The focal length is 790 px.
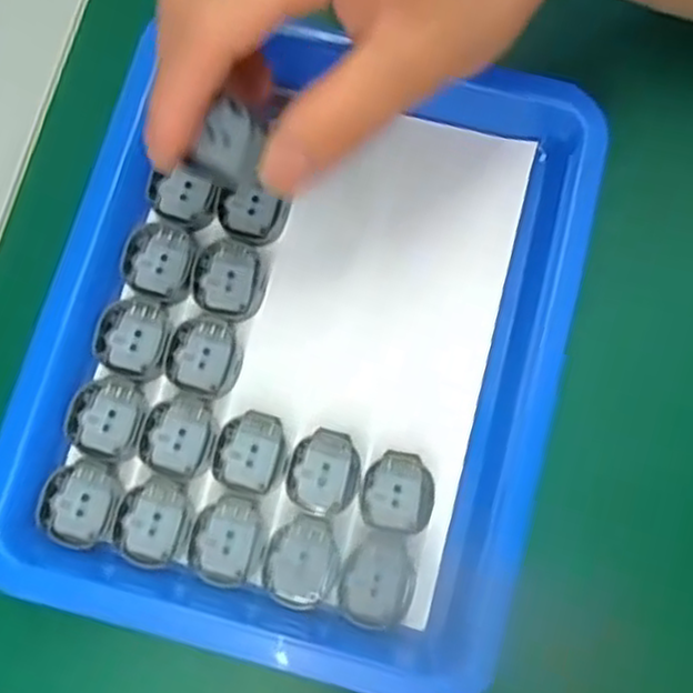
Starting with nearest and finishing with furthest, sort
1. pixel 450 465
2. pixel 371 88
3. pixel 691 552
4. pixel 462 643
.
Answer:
pixel 371 88
pixel 462 643
pixel 450 465
pixel 691 552

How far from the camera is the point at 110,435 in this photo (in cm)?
27.6

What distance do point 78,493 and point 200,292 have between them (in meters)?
0.08

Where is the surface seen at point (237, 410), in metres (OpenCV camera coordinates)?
(-0.039, 0.023, 0.282)

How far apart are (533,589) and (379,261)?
0.15 metres

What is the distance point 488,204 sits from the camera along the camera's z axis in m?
0.30

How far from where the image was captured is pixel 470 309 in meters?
0.30

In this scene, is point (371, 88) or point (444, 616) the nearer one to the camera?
point (371, 88)

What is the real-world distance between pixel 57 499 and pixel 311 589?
0.09m

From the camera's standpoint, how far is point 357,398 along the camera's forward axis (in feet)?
0.97

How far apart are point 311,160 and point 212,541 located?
5.23 inches

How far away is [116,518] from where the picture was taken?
272 mm

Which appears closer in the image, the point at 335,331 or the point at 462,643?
the point at 462,643

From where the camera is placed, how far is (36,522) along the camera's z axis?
0.27m

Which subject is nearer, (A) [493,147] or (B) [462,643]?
(B) [462,643]

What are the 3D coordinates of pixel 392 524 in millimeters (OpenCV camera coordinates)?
(16, 61, 270)

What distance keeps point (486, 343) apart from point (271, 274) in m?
0.09

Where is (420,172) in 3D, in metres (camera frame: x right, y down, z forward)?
(0.028, -0.066, 0.297)

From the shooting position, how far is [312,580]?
0.27 metres

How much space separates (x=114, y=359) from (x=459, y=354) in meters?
0.13

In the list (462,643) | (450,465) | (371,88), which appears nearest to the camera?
(371,88)

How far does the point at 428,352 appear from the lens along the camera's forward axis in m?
0.30

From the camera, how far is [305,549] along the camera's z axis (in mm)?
269
